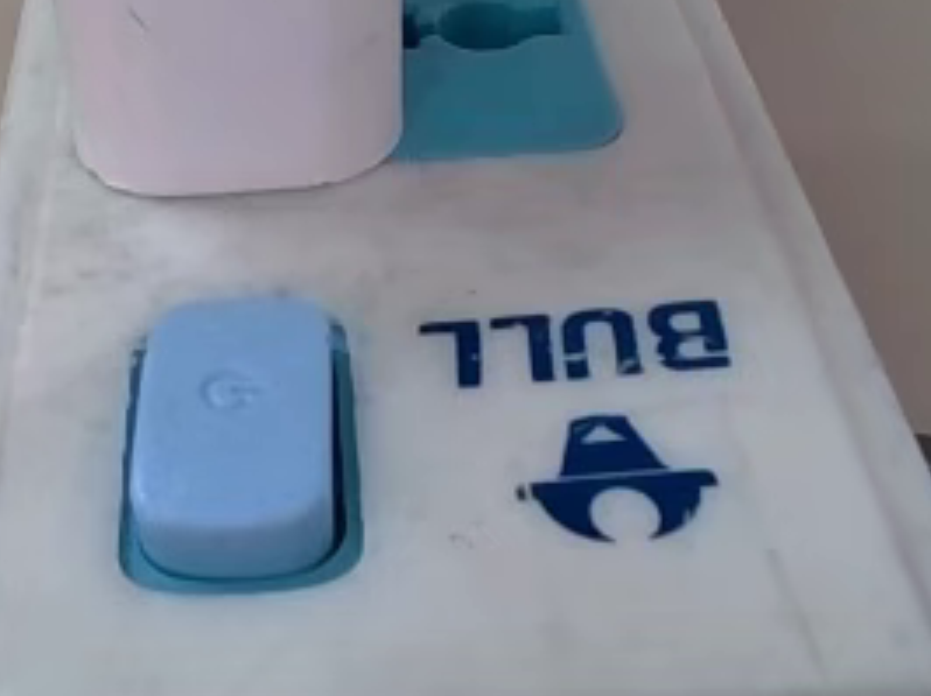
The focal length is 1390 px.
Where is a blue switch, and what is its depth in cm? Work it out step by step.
Pixel: (232, 466)
Edge pixels: (131, 438), (334, 438)
Size in the image = 334 − 131 = 203 px
Actual size ≈ 1.1 cm
Distance from the camera = focal length × actual size ÷ size in the image = 1390 × 1.1 ÷ 203 = 7.5 cm
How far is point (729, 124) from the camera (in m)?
0.095
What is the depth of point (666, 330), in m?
0.081
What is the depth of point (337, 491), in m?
0.075
